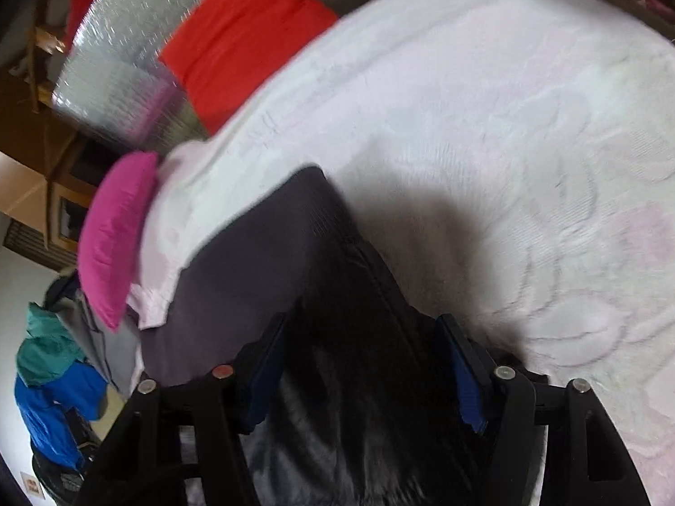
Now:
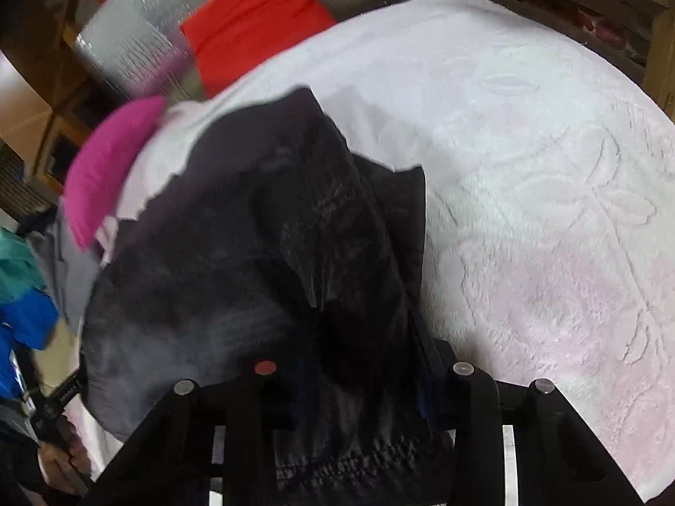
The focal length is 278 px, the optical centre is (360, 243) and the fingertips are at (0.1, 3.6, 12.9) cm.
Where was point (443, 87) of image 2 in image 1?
[544, 153]
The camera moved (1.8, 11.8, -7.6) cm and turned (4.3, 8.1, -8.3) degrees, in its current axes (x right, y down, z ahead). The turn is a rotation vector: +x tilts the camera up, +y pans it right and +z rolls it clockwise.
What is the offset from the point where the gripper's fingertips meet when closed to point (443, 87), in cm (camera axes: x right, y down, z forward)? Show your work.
Same point in image 1: (544, 153)
Lens distortion: too large to triangulate
Depth by eye: about 21.9 cm
Right of the camera: about 7.6 cm
Down from the camera: about -14.4 cm
Offset = (right, down, depth) - fingertips = (7.6, -14.4, 21.9) - (0.1, 3.6, 12.9) = (7.5, -18.0, 9.0) cm
If I closed now, would that point be between the fingertips? no
